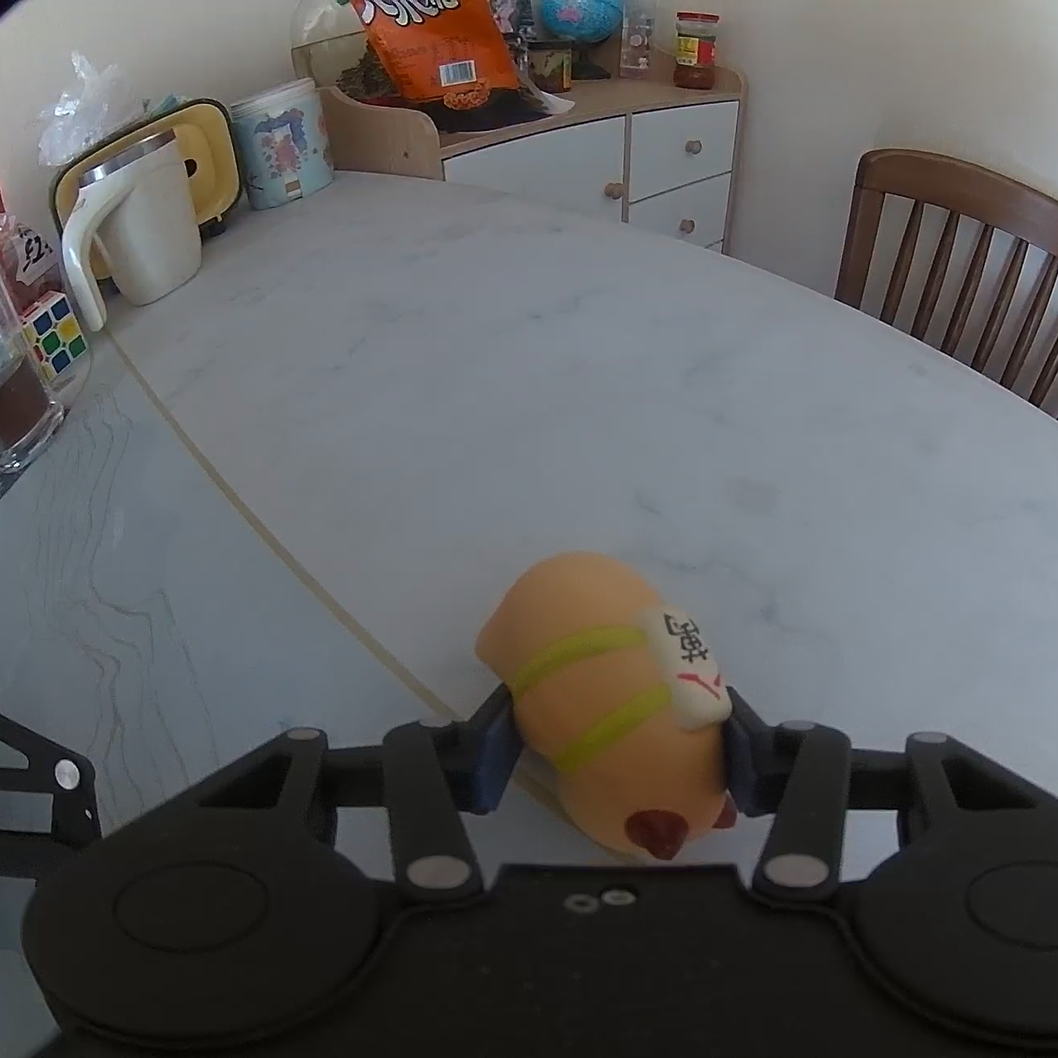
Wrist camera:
Do you think the yellow squishy toy animal is too wide for the gripper fingers if they open to 5.9 centimeters?
Answer:
Nope
The yellow squishy toy animal is the target. Which way does the white jug have to move in the image to reach it, right or left?
Answer:
Right
To end up at the yellow squishy toy animal, does the white jug have to move farther from the camera or closer to it?
Answer:
Closer
In the image, to move the yellow squishy toy animal to the white jug, is the direction down or up?
Answer:
Up
